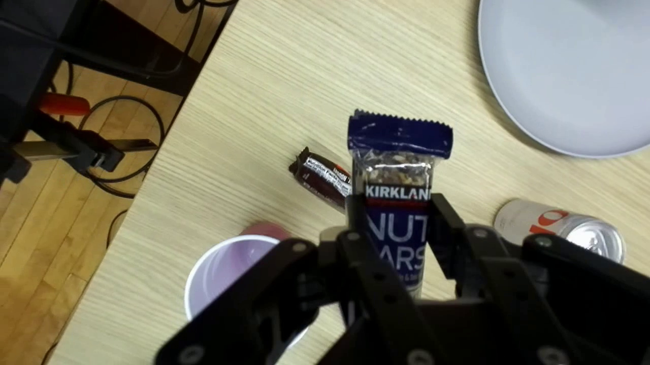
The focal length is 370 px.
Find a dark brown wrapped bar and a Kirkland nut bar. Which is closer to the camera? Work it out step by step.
Dark brown wrapped bar: at (321, 178), depth ≈ 34.9 cm
Kirkland nut bar: at (400, 170), depth ≈ 15.4 cm
Compare the depths: 15.4 < 34.9
Closer: Kirkland nut bar
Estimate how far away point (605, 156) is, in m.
0.39
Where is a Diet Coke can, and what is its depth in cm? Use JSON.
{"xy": [533, 220], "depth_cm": 34.8}
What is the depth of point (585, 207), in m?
0.41
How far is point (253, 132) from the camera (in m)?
0.37
